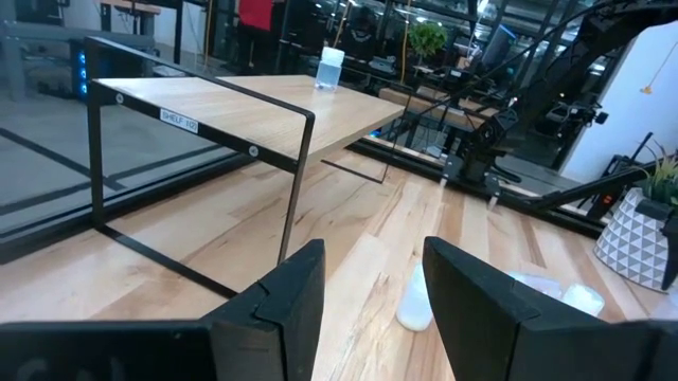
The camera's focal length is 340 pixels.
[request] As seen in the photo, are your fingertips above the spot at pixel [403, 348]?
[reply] yes
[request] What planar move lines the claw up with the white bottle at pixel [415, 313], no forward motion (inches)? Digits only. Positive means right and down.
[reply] 2.3, 6.3
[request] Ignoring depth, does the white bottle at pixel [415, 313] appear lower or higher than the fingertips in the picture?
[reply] lower
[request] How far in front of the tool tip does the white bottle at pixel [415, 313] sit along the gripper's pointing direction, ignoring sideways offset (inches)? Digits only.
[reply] 6.6
